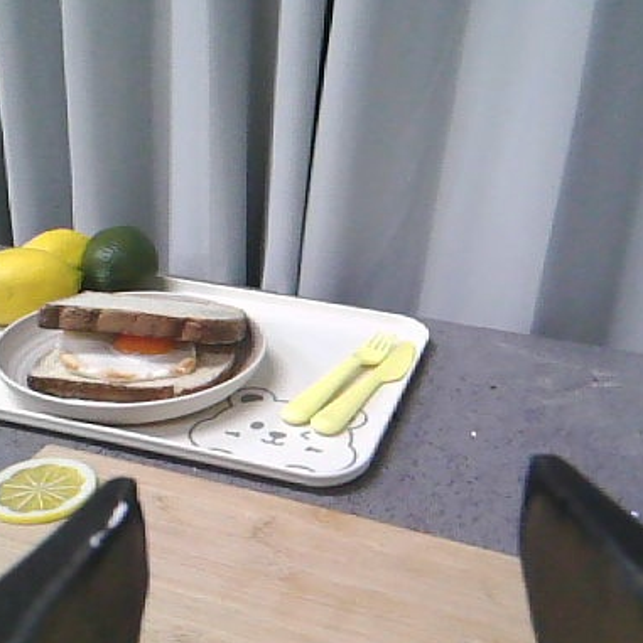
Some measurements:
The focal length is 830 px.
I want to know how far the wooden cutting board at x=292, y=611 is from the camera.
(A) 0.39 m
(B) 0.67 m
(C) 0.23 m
A
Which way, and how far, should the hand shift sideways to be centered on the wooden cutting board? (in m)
Left by 0.02 m.
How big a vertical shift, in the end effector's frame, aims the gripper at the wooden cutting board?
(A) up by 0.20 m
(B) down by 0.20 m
B
